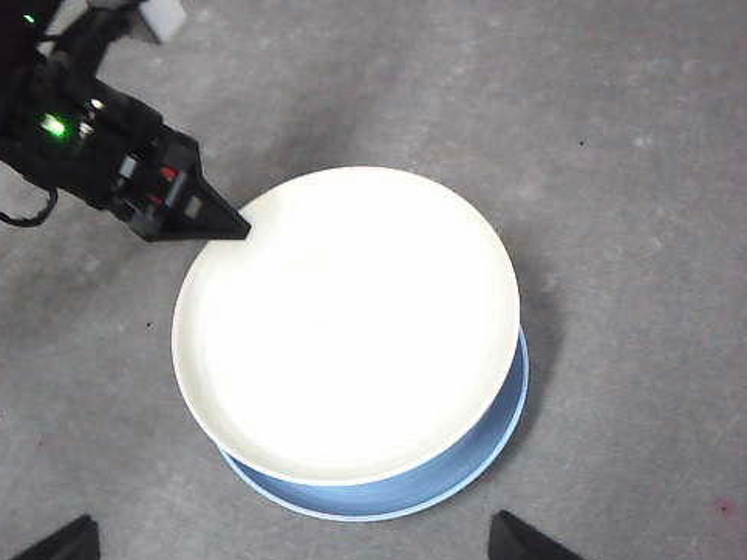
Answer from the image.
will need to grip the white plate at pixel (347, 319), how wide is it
19.6 cm
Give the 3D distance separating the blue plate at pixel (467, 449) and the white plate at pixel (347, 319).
10.4 cm
